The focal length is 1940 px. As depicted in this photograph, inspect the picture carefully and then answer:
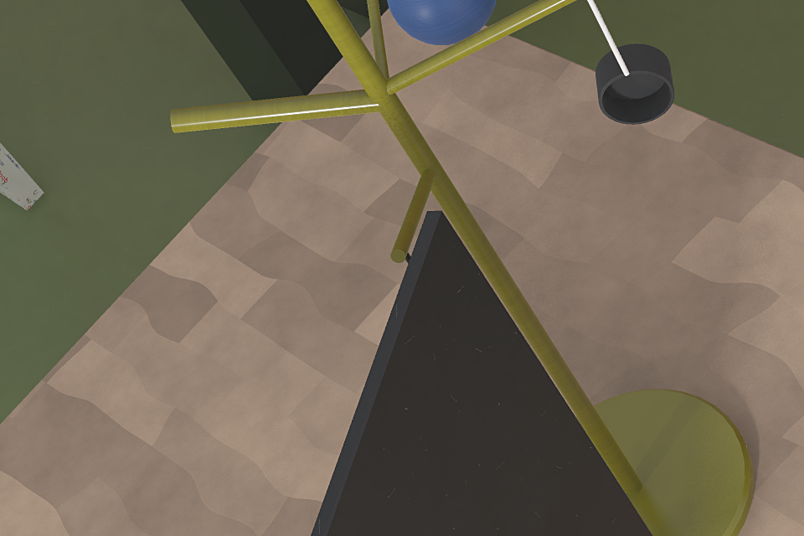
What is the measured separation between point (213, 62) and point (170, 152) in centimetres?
18.2

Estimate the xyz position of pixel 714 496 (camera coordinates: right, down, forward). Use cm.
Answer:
(20.2, 14.7, 125.1)

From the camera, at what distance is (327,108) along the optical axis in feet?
3.279

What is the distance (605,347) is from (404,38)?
1.350ft

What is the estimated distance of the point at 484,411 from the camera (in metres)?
0.959

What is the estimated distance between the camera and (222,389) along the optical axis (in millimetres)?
1512

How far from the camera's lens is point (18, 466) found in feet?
5.101

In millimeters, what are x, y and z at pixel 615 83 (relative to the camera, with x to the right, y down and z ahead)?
(112, -97, 1016)

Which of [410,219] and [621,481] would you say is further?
[621,481]

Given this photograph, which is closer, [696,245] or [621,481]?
[621,481]

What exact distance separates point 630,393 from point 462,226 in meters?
0.306

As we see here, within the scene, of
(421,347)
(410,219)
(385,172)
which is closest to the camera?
(421,347)

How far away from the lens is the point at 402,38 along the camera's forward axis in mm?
1672

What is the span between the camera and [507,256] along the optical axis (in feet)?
4.823

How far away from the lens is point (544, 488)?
1018mm

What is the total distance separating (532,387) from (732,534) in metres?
0.291

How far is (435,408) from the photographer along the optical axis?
0.916m

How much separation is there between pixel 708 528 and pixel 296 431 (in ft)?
1.154

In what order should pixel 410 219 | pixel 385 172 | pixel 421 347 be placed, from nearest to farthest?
1. pixel 421 347
2. pixel 410 219
3. pixel 385 172

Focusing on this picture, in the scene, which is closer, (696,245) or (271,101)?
(271,101)

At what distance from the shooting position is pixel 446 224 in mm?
925

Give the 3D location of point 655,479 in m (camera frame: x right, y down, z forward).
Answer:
(0.167, 0.139, 1.278)

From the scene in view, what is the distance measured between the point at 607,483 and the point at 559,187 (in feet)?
1.453
